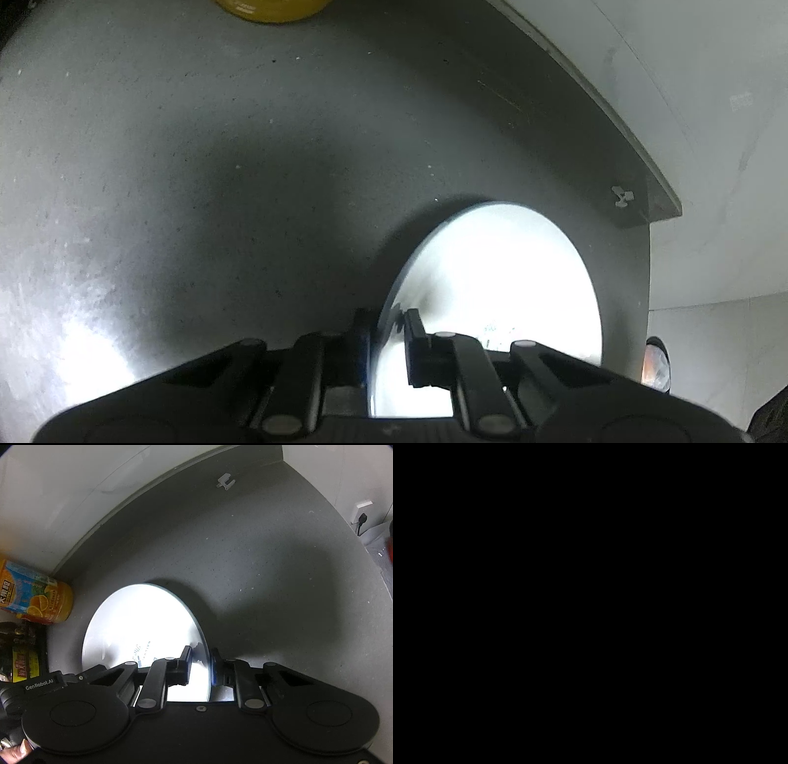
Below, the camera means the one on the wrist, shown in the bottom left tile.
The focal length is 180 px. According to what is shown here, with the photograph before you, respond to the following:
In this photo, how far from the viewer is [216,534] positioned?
7.65 inches

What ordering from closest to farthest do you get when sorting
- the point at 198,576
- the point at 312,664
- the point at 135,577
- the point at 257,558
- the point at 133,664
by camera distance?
the point at 133,664 → the point at 312,664 → the point at 257,558 → the point at 198,576 → the point at 135,577

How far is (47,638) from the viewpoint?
0.318 meters

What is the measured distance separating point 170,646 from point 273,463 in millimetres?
277

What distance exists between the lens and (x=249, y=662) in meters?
0.150

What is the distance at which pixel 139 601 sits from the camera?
17.4cm

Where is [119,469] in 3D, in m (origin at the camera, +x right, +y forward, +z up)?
(-0.104, 0.163, 0.174)

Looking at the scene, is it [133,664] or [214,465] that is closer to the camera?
[133,664]

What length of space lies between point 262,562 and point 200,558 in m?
0.067

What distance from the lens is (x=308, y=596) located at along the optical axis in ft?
0.466

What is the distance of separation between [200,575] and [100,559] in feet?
0.655

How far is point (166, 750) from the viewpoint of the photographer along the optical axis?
0.119 ft

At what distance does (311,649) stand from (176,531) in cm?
20.1

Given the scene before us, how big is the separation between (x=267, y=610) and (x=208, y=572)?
0.071m

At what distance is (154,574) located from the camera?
21.5cm

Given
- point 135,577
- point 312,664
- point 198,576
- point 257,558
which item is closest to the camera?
point 312,664

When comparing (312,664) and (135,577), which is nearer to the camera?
(312,664)

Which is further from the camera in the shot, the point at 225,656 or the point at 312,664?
the point at 225,656

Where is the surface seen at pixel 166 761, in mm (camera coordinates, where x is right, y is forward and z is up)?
(-9, 32, -38)

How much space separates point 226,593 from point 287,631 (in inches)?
2.65

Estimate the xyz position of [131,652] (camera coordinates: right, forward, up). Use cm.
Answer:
(-7.4, 18.1, -4.8)

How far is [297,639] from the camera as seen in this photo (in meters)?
0.138

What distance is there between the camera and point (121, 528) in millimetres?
240
